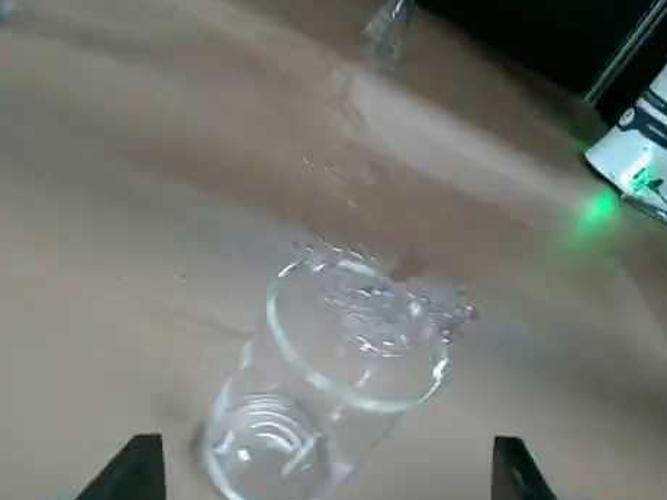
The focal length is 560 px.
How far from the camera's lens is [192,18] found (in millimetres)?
791

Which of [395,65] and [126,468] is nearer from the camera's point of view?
[126,468]

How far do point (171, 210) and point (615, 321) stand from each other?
0.532 metres

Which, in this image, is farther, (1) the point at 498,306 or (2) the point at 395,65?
(2) the point at 395,65

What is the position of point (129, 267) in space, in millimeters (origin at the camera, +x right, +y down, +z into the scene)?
(-142, 12, 399)

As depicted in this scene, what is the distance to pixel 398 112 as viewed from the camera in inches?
34.32

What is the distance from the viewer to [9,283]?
348mm

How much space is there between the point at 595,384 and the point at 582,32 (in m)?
1.433

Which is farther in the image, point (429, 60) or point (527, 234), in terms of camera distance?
point (429, 60)

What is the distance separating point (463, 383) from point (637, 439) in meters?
0.192

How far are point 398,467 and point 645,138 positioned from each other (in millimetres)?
965

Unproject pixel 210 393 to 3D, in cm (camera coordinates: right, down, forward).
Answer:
(-7.6, 8.9, 35.1)

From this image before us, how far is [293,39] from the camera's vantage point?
909 mm

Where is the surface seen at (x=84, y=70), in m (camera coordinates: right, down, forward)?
(-0.243, -0.176, 0.564)

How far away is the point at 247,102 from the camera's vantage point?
26.41 inches

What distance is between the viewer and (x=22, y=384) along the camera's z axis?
305 millimetres

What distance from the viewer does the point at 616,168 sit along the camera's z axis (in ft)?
3.608

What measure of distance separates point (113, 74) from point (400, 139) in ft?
1.257

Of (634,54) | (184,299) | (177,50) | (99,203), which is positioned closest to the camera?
(184,299)

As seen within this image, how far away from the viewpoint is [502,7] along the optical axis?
5.344 ft

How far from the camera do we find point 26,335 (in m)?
0.327

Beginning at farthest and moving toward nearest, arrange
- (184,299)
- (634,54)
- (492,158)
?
(634,54)
(492,158)
(184,299)

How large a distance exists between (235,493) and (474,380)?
0.238m
